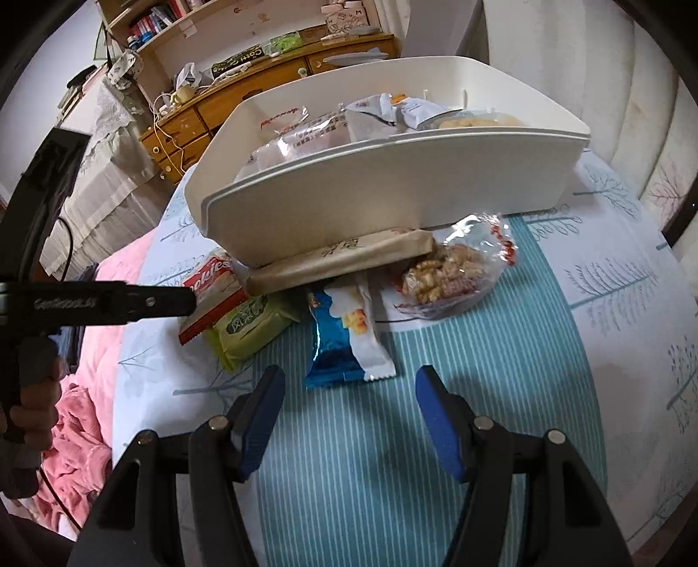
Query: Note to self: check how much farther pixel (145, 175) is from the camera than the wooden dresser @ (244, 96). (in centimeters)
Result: ~16.8 cm
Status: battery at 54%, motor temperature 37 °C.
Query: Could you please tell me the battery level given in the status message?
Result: The battery level is 54%.
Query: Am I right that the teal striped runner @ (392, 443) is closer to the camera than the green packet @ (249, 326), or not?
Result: Yep
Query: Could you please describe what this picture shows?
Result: A gripper's two dark jaws face several snack-like packets in front of a white bin holding more packets, with wooden drawers and pink fabric in the background.
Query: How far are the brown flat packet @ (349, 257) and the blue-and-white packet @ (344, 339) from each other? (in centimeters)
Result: ~4.7 cm
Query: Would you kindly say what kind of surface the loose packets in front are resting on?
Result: A table with a patterned cloth
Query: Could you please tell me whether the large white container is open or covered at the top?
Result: Open at the top
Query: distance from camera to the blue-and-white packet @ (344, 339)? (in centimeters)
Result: ~15.2 cm
